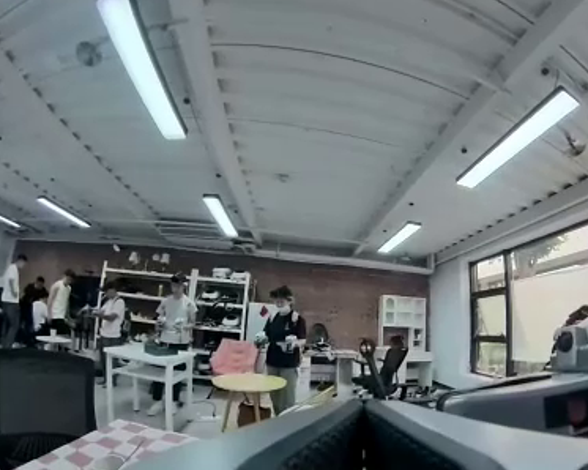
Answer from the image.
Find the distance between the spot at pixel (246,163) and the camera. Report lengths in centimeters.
approx. 278.5 cm
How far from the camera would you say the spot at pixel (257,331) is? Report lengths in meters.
approx. 3.930 m
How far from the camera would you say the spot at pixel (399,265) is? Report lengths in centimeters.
approx. 456.7 cm
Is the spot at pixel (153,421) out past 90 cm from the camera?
yes
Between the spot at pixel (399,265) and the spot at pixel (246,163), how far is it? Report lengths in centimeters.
approx. 353.1 cm
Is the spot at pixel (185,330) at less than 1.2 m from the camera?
no
